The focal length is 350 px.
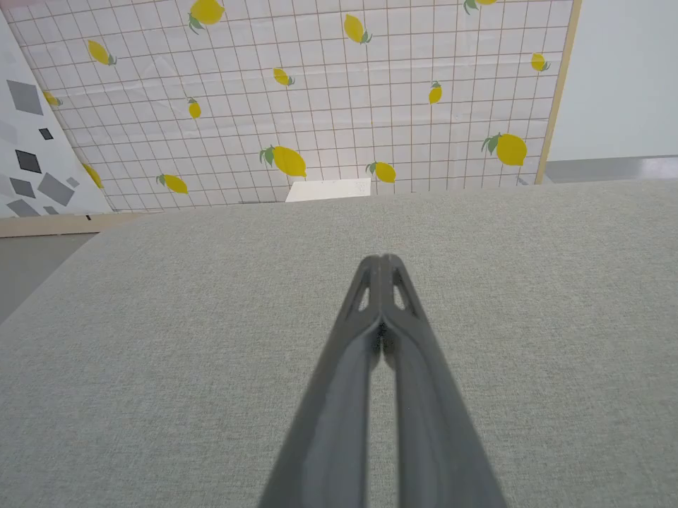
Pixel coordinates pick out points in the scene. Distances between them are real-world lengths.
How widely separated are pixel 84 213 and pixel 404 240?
3.871ft

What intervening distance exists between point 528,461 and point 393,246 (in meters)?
0.209

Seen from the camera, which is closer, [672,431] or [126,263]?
[672,431]

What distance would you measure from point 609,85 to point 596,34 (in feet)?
0.492

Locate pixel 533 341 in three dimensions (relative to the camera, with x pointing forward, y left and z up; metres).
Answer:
(0.237, -0.139, -0.063)

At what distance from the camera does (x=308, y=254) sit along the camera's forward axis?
35.7 centimetres

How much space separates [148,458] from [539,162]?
1001 millimetres

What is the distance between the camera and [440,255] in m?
0.324

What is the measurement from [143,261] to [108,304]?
0.215 ft

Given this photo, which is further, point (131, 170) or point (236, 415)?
point (131, 170)

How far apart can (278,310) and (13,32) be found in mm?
1020

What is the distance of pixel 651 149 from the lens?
97.9cm

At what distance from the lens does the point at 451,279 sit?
297 mm

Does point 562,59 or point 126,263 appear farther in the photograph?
point 562,59

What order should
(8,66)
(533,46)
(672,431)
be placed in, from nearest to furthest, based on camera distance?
(672,431)
(533,46)
(8,66)

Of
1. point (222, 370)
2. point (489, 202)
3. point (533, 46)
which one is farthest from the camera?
point (533, 46)

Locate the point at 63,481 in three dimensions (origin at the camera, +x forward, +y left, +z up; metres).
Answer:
(0.222, 0.170, -0.141)

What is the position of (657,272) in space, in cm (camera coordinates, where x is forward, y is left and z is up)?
(26.7, -27.2, -1.7)

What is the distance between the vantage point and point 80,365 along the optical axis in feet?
0.953

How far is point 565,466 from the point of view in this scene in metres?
0.180

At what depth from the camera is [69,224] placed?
3.856 ft

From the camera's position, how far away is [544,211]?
1.190 ft

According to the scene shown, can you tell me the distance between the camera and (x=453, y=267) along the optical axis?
1.006ft
